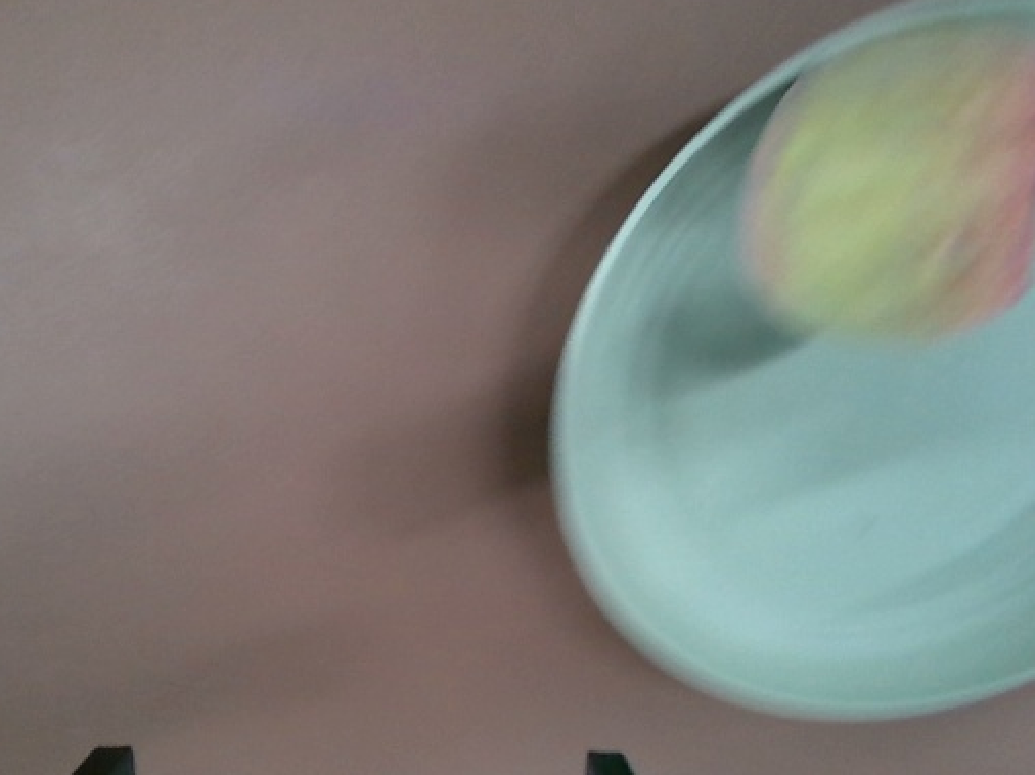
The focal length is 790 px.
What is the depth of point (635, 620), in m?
0.273
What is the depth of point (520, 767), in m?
0.329
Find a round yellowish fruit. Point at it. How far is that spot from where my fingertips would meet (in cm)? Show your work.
Where the fingertips would meet: pixel (368, 771), depth ≈ 16.4 cm
Round yellowish fruit: pixel (896, 185), depth ≈ 17.3 cm
Forward = object depth - fingertip depth = 17.3 - 16.4 = 0.9 cm
Right of the fingertips ≈ 11.6 cm
Down from the fingertips ≈ -12.6 cm
Distance = √(forward² + right² + down²) = √(0.9² + 11.6² + (-12.6)²) = 17.2 cm
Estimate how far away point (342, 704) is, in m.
0.321
